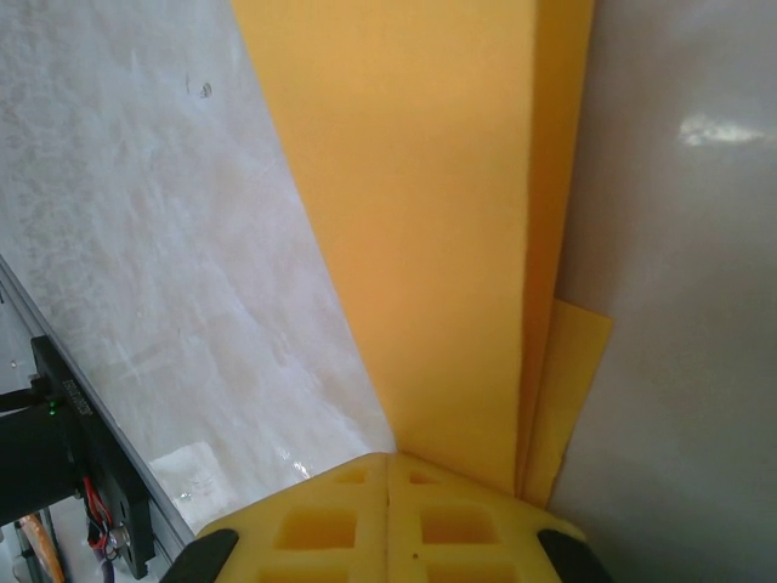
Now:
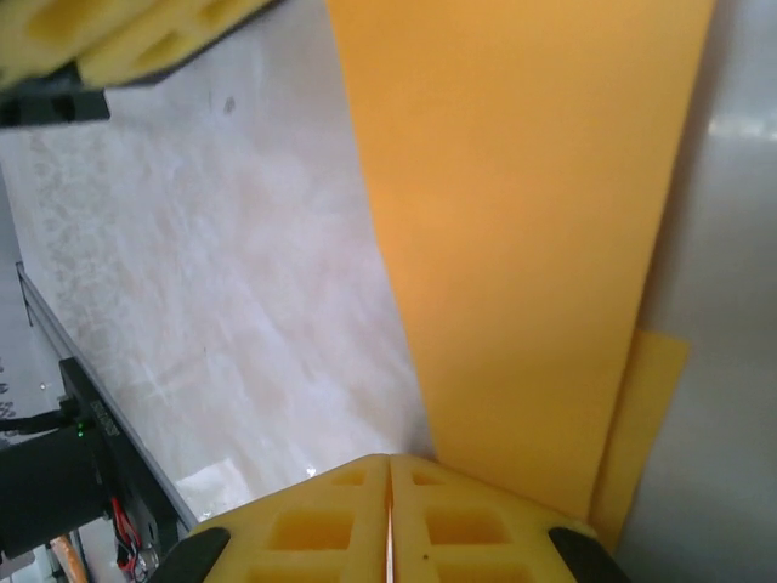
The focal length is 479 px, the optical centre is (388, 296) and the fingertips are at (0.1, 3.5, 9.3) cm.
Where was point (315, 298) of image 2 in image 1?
[286, 284]
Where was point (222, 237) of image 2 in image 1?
[198, 220]
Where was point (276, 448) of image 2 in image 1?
[247, 430]
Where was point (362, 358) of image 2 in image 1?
[330, 343]
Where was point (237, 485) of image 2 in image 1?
[211, 467]
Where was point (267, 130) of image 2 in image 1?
[242, 118]
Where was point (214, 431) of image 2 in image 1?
[187, 412]
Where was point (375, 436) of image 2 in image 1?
[342, 418]
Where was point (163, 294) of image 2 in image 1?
[138, 274]
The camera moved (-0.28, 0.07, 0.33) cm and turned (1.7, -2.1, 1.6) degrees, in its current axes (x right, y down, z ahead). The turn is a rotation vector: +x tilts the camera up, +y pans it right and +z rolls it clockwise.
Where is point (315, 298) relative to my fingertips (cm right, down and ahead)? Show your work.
Match in image 1: (286, 284)
Lens distortion: small
Without the rotation = (286, 284) rotated by (-1.7, 2.1, -1.6) degrees = (304, 301)
Parallax in x = 304 - 315 = -11 px
Pixels from centre = 304 - 388 = -84 px
Depth = (focal length * move right - pixels from centre * move ahead) / parallax = (479 * (-0.28) - (-84) * 0.33) / (-11) = (-134.12 - (-27.72)) / (-11) = -106.4 / (-11) = 9.7 cm
Right of the camera = (x - centre x) * depth / focal length = (315 - 388) * 9.7 / 479 = -1.5 cm
Down from the camera = (y - centre y) * depth / focal length = (298 - 296) * 9.7 / 479 = 0.0 cm
Offset = (right, down, depth) - fingertips = (-1.5, 0.0, 9.7) - (0.1, 3.5, 9.3) = (-1.6, -3.5, 0.4) cm
Is that point where the fingertips would close? no
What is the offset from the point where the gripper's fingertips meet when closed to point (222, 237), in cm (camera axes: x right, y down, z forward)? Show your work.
Match in image 1: (198, 220)
Lens distortion: small
Without the rotation = (198, 220) rotated by (-1.7, 2.1, -1.6) degrees = (217, 240)
Parallax in x = 217 - 222 = -5 px, too small to triangulate
Depth ~ 12.9 cm
Right of the camera = (x - centre x) * depth / focal length = (222 - 388) * 12.9 / 479 = -4.5 cm
Down from the camera = (y - centre y) * depth / focal length = (237 - 296) * 12.9 / 479 = -1.6 cm
Offset = (right, down, depth) - fingertips = (-4.5, -1.6, 12.9) - (0.1, 3.5, 9.3) = (-4.6, -5.1, 3.6) cm
Is that point where the fingertips would close? no
